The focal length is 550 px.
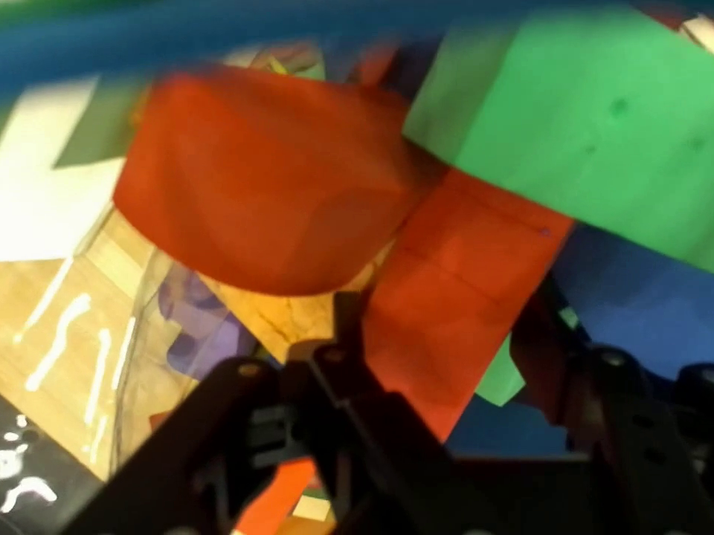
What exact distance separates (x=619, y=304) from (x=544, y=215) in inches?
2.21

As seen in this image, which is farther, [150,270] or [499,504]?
[150,270]

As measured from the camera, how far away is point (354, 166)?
0.109m

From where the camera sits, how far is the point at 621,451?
88mm

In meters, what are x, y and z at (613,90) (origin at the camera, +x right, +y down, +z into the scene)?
(0.047, -0.032, 0.100)

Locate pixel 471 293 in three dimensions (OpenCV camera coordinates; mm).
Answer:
(28, 6, 136)

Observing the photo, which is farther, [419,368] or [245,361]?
[419,368]

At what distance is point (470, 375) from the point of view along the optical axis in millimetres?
144

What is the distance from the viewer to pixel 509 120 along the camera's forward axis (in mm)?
103

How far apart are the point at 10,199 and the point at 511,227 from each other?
34.5cm

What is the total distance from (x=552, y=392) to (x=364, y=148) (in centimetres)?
7.9

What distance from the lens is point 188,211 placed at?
4.28 inches

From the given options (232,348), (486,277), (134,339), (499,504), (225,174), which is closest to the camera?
(499,504)

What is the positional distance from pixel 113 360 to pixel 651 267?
1.242 feet

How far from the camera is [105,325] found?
399 mm

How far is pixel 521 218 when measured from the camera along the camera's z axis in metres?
0.128

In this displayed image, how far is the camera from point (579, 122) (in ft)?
0.339

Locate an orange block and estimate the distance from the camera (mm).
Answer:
(454, 268), 135 mm

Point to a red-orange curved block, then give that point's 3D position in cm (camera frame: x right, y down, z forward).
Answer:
[260,178], at (-1.9, -1.7, 10.6)

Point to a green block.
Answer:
(632, 134)
